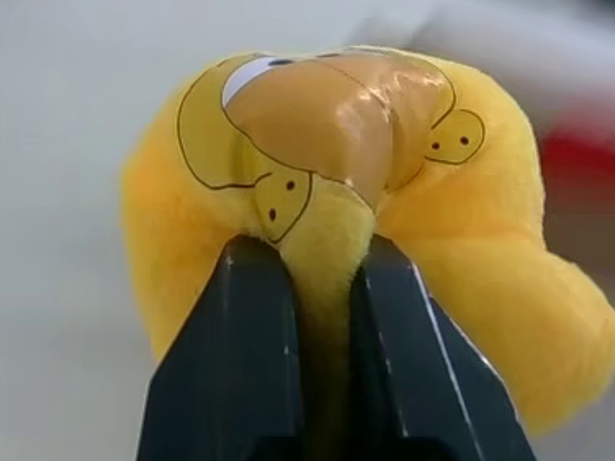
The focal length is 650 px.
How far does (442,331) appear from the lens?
0.223 ft

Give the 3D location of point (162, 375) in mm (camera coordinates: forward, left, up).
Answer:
(64, 14, -14)

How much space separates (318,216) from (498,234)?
4.8cm

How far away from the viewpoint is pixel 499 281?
0.11 meters

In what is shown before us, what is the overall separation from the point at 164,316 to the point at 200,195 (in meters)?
0.02

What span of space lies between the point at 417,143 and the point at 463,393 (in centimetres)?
5.6

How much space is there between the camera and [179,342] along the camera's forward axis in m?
0.07

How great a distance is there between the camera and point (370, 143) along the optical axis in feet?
0.30

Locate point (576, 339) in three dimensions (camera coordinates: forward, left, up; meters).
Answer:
(0.105, -0.042, -0.017)

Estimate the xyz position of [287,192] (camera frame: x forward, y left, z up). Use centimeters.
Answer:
(8.3, 0.3, 0.5)

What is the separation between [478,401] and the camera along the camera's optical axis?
64 mm

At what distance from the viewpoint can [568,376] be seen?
0.10 meters

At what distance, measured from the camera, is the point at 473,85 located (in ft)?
0.41

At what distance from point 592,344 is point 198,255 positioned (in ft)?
0.21

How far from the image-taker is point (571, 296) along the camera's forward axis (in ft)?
0.36

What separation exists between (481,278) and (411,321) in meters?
0.04

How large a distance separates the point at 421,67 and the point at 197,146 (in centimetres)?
4.6

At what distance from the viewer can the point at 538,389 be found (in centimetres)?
10.1
